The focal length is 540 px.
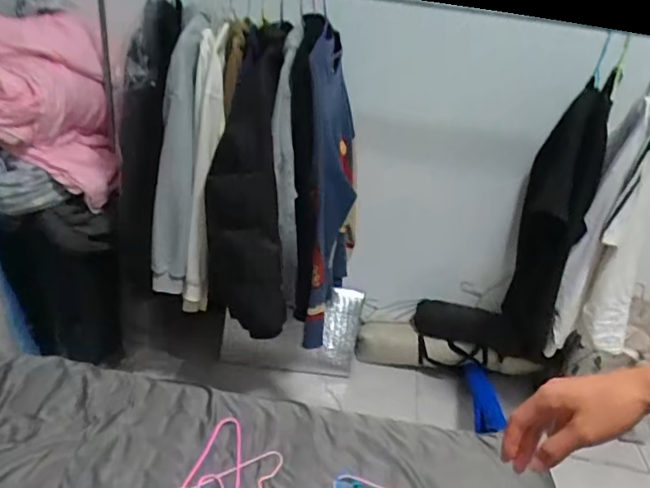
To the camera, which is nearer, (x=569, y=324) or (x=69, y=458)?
(x=69, y=458)

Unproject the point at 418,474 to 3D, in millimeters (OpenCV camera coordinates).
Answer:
(197, 485, 1129)

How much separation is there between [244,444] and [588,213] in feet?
3.334

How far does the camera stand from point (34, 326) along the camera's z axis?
171.5 centimetres

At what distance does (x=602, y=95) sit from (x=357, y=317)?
1144 mm

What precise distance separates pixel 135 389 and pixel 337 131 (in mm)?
889

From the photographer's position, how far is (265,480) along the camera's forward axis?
1.121m

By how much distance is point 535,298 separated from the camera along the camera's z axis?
1540mm

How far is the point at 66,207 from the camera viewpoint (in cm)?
161.8

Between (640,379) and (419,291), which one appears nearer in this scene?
(640,379)

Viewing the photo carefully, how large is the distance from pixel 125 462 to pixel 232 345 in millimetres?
851

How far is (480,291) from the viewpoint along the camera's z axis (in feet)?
7.482

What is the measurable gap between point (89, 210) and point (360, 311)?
1019 mm

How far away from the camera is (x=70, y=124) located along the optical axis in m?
1.611

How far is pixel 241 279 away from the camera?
1624 mm

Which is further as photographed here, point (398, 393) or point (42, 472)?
point (398, 393)

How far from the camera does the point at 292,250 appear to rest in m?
1.488

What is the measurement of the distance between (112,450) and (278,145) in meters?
0.817

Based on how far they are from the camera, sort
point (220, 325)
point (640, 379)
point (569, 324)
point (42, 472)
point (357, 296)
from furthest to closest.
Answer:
point (357, 296) → point (220, 325) → point (569, 324) → point (42, 472) → point (640, 379)

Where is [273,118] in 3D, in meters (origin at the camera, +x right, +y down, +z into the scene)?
(-0.130, -0.315, 1.355)

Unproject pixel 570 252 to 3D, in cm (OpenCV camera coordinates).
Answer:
(64.1, 2.3, 139.8)

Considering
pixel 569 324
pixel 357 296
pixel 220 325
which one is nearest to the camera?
pixel 569 324

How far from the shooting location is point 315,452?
1.167 metres
